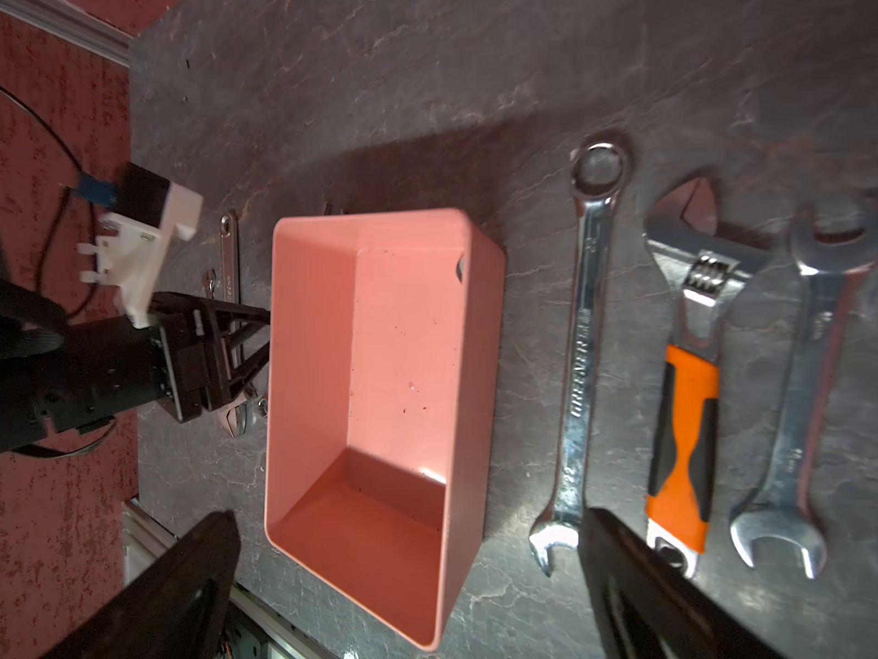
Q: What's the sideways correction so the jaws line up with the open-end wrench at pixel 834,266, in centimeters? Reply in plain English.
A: Lining my fingers up with the open-end wrench at pixel 834,266 takes a sideways move of 20.2cm to the right.
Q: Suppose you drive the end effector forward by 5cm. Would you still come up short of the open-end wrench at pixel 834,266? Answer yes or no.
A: Yes
